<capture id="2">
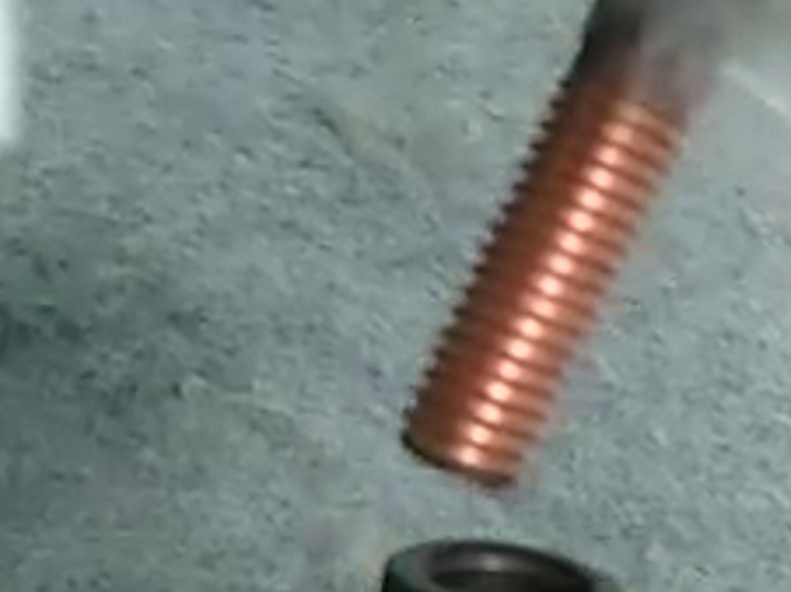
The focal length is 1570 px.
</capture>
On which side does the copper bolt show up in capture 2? Right
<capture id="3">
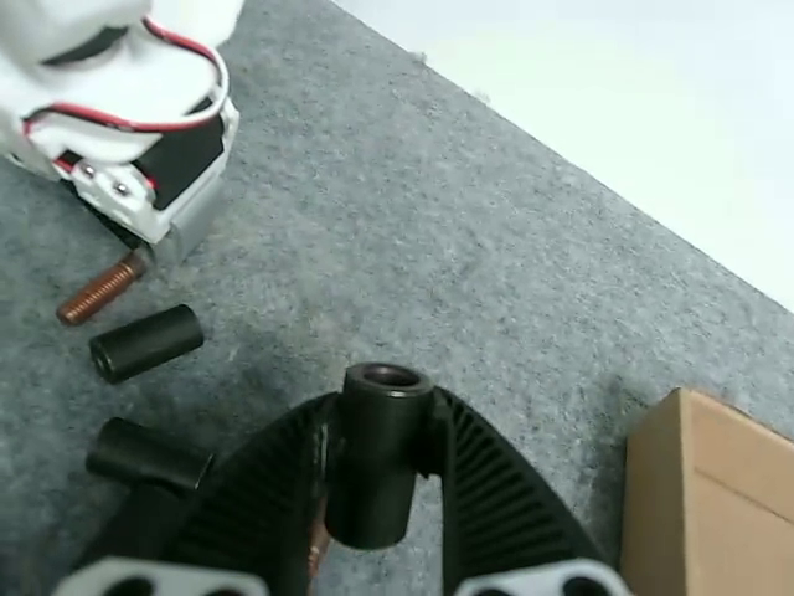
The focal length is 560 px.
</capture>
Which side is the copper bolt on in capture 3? Left
